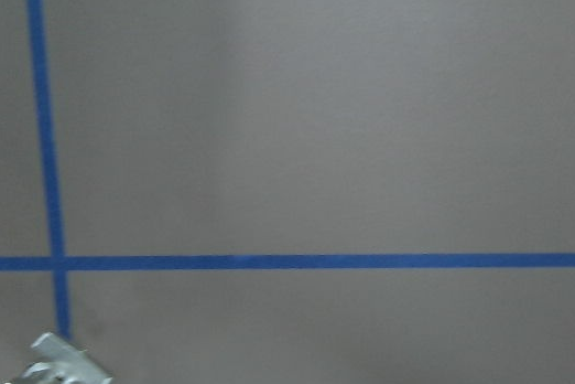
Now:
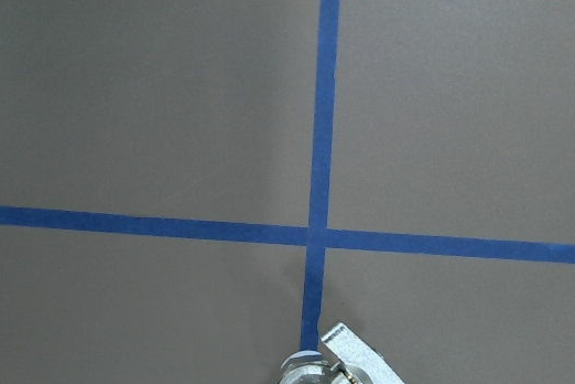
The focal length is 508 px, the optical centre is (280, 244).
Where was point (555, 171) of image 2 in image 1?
[236, 199]
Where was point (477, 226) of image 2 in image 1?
[181, 246]
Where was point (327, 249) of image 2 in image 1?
[68, 272]
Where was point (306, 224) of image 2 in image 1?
[49, 254]
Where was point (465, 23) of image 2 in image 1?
[152, 90]
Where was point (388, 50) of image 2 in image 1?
[94, 115]
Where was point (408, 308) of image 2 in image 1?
[136, 312]
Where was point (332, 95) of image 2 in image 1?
[56, 153]
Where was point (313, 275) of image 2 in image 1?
[60, 292]
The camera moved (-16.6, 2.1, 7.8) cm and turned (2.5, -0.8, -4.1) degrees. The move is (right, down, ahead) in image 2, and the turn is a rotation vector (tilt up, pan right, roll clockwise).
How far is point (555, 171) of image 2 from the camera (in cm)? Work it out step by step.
In image 1: (236, 199)
Lens distortion: small
With the camera's turn undone = (236, 199) rotated by (-2.5, 0.8, 4.1) degrees = (246, 219)
Disparity in x = 246 - 555 = -309 px
Pixels from centre = 246 - 280 = -34 px
Depth = (focal length × move right - pixels from centre × move ahead) / disparity = (508 × (-16.6) - (-34) × 7.8) / (-309) = (-8432.8 - (-265.2)) / (-309) = -8167.6 / (-309) = 26.4 cm
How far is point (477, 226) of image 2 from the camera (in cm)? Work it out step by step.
In image 1: (181, 246)
Lens distortion: small
With the camera's turn undone = (181, 246) rotated by (-2.5, 0.8, 4.1) degrees = (188, 261)
Disparity in x = 188 - 477 = -289 px
Pixels from centre = 188 - 280 = -92 px
Depth = (focal length × move right - pixels from centre × move ahead) / disparity = (508 × (-16.6) - (-92) × 7.8) / (-289) = (-8432.8 - (-717.6)) / (-289) = -7715.2 / (-289) = 26.7 cm
